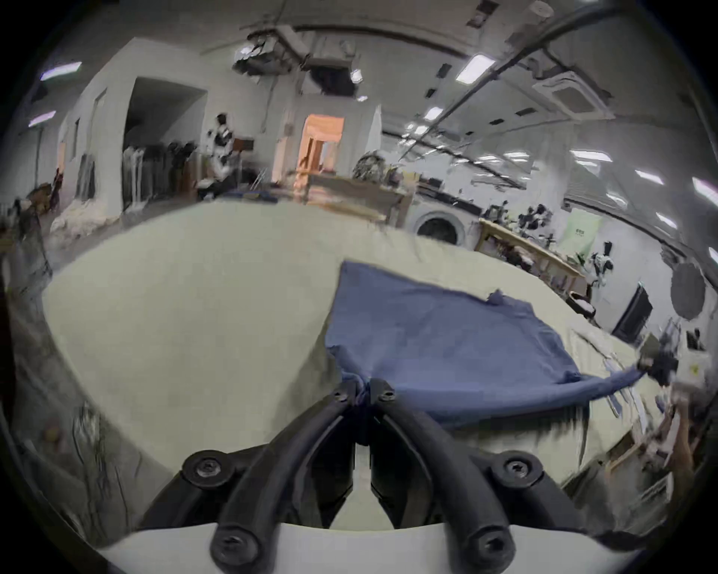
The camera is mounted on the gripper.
Input: Which of the spot at pixel [417, 175] and the spot at pixel [186, 373] is at the greater distance from the camera?
Output: spot at pixel [417, 175]
Input: Relative to the camera, is the spot at pixel [420, 201] farther off than the spot at pixel [330, 372]?
Output: Yes.
Input: What's the camera's distance to the spot at pixel [195, 258]? Use m.
Output: 0.39
Input: What's the distance from my viewpoint to the spot at pixel [224, 142]? Use m.
Output: 2.54
Input: What distance is the spot at pixel [358, 138] from the camera at? Use m.
Output: 5.22
Input: How far is the spot at pixel [224, 142] to the spot at pixel [417, 175]? Use m.
Output: 6.58
